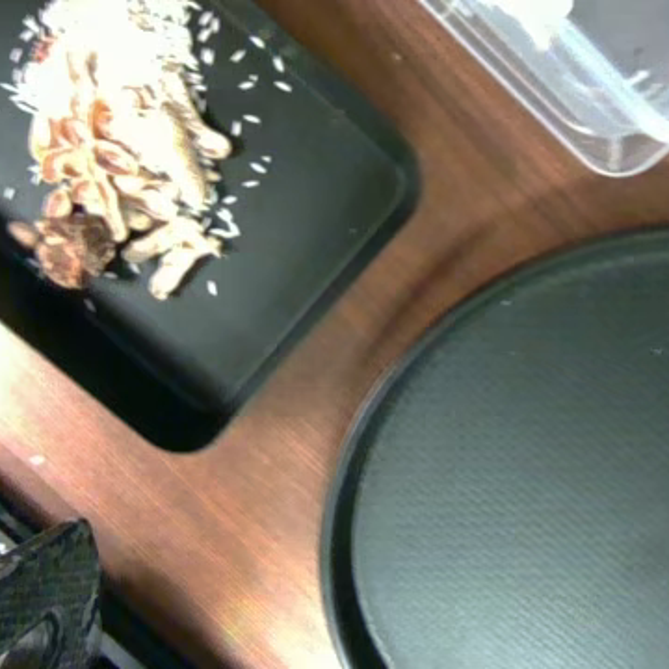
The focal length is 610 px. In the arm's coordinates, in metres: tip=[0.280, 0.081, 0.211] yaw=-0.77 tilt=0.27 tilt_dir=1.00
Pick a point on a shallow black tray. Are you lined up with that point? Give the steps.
Shallow black tray: pixel (199, 344)
Where the gripper would land: (419, 328)
Offset right in the image ~ -0.116 m
Offset up in the image ~ -0.014 m
Image right, in the arm's axes = (cos(yaw), sin(yaw)) = (cos(-0.77), sin(-0.77)) = (0.718, -0.696)
Image up, in the arm's axes = (-sin(yaw), cos(yaw)) = (0.696, 0.718)
Move = offset right * image right + offset up * image up = -0.116 * (0.718, -0.696) + (-0.014) * (0.696, 0.718) = (-0.093, 0.071) m
Goal = tip + move = (0.280, 0.081) + (-0.093, 0.071) = (0.187, 0.152) m
Distance to move = sqrt((-0.093)**2 + 0.071**2) = 0.117 m
Lined up (within 0.02 m)? 0.117 >= 0.02, so no
